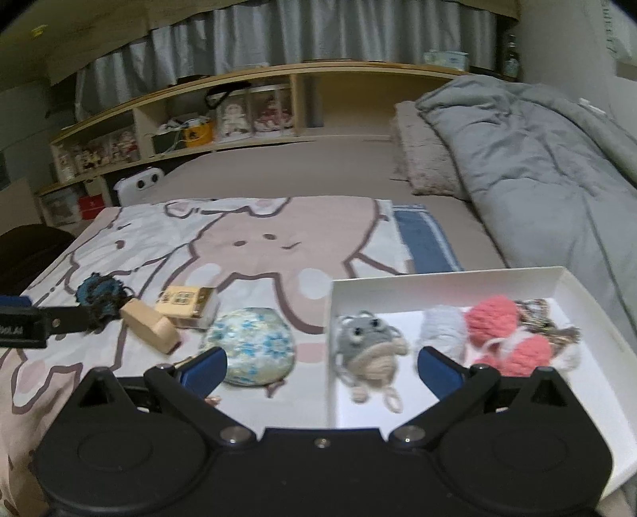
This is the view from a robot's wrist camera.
Need depth of the point at (x=334, y=41) from the camera.
(A) 101.3 cm
(B) 217.8 cm
=> A
The point at (x=217, y=281) is how far from the camera?
(A) 18.2 cm
(B) 39.6 cm
=> B
The point at (x=347, y=40) — depth?
(A) 100.3 cm
(B) 195.2 cm
(C) 51.6 cm
=> A
nearer the camera? the point at (x=333, y=73) or the point at (x=373, y=407)
(A) the point at (x=333, y=73)
(B) the point at (x=373, y=407)
=> B
